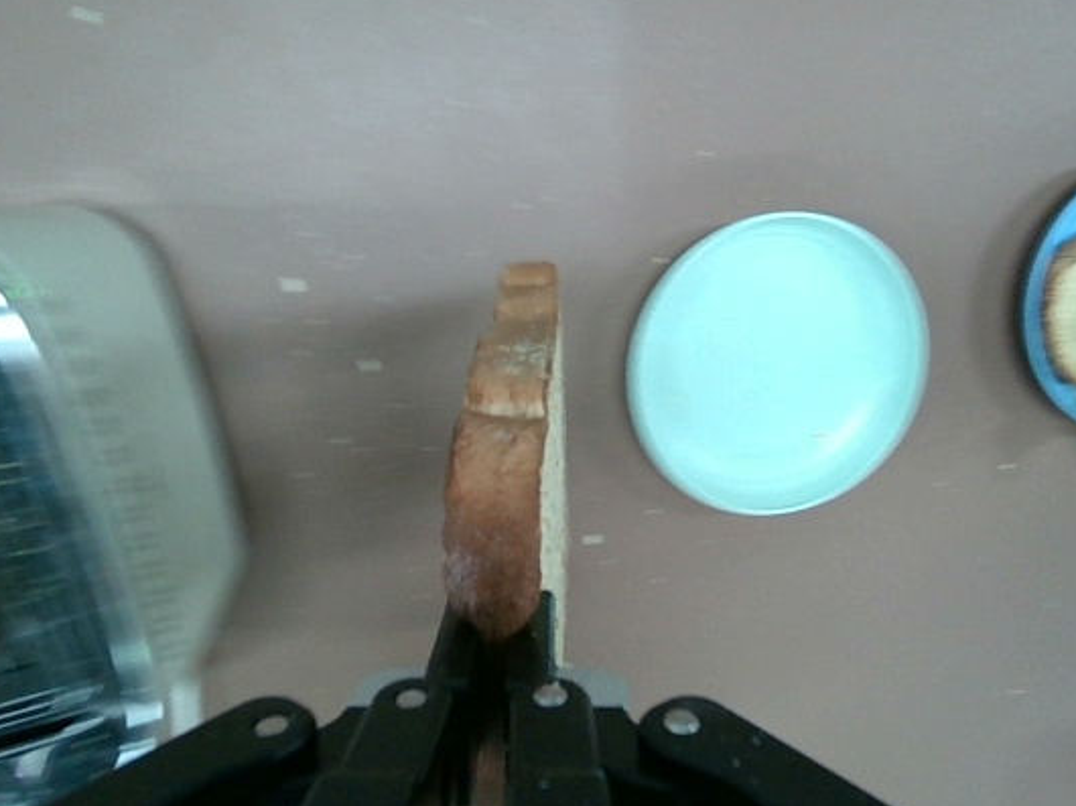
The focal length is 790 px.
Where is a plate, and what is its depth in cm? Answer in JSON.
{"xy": [778, 354], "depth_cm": 52.1}
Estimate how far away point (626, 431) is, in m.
0.52
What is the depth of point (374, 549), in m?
0.51
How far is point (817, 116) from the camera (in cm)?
50.4
